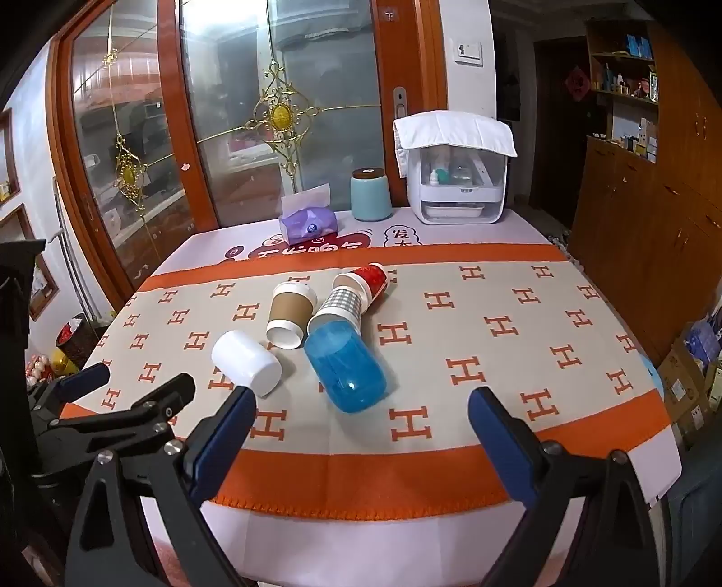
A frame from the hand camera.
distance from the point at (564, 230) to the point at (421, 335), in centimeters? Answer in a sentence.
The segment joining the point at (564, 230) and the point at (421, 335) has a length of 286.9 centimeters.
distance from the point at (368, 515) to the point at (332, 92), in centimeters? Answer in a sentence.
The segment joining the point at (368, 515) and the point at (332, 92) has a length of 92.9 centimeters.
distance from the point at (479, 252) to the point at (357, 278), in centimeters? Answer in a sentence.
The segment joining the point at (479, 252) and the point at (357, 278) has a length of 32.2 centimeters.
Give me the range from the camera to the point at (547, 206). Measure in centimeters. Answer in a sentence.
From the lens, the point at (547, 206) is about 249.0 centimeters away.
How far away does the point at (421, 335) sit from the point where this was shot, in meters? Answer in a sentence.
The estimated depth of the point at (421, 335) from the camera is 0.405 meters.
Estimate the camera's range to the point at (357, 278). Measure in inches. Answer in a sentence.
From where the picture was taken, the point at (357, 278) is about 16.4 inches away.
